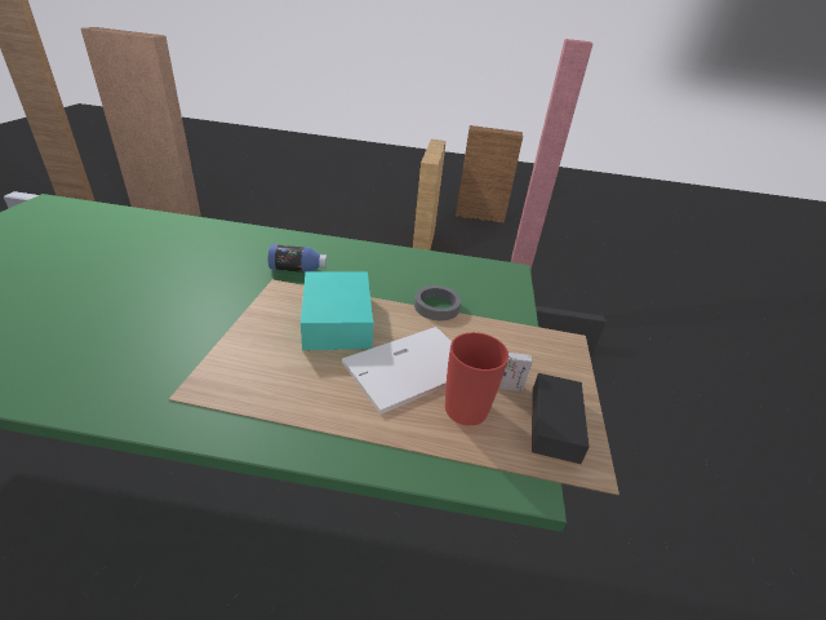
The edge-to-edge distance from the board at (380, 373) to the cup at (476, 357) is 0.020 meters.
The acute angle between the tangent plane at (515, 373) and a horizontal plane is 90°.
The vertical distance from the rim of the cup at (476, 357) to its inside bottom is 0.119 meters.
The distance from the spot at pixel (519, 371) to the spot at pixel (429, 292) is 0.308 meters.
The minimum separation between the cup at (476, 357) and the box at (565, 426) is 0.067 meters.
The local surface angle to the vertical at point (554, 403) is 90°.
